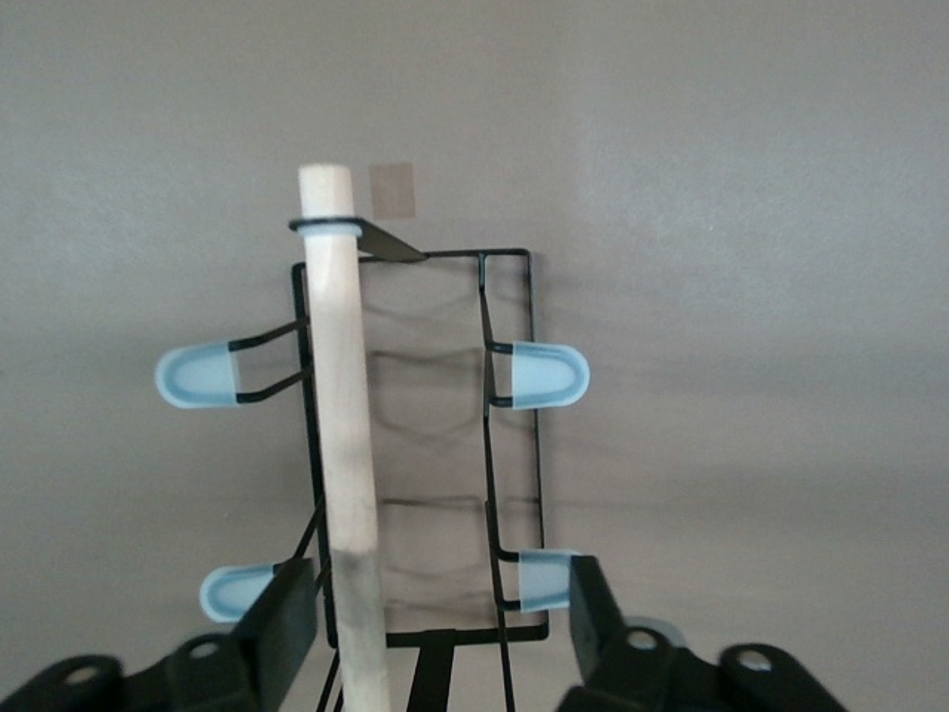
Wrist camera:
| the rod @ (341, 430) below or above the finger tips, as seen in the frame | above |
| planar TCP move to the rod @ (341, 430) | left by 2 cm; up by 5 cm |
